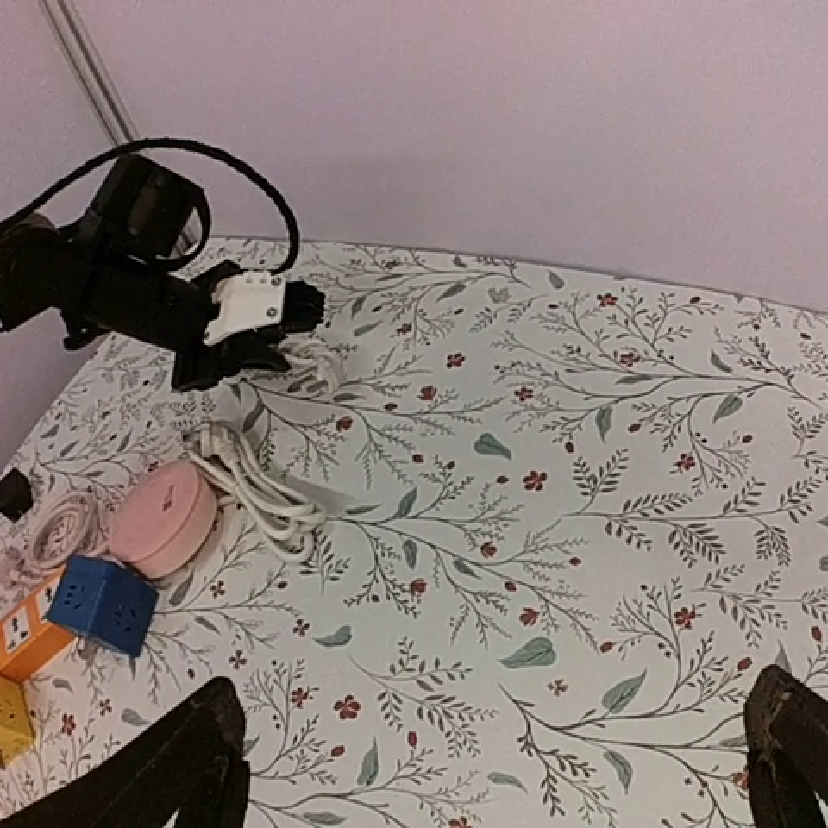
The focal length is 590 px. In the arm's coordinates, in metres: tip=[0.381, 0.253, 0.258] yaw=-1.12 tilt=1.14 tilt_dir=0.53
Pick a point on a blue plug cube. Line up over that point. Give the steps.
Blue plug cube: at (102, 602)
Where the gripper would land: (581, 787)
Offset right in the picture ≈ -0.321 m
Offset up in the picture ≈ 0.104 m
Picture right, in the arm's axes = (cos(yaw), sin(yaw)) = (cos(-1.12), sin(-1.12)) = (0.436, -0.900)
Picture up, in the arm's axes = (-sin(yaw), cos(yaw)) = (0.900, 0.436)
Move = offset right · picture right + offset up · picture up = -0.321 · (0.436, -0.900) + 0.104 · (0.900, 0.436) = (-0.046, 0.334) m
New position = tip + move = (0.381, 0.253) + (-0.046, 0.334) = (0.335, 0.587) m
Length of the move = √((-0.046)² + 0.334²) = 0.337 m
Lined up to begin with (within 0.02 m)? 0.337 ≥ 0.02, so no
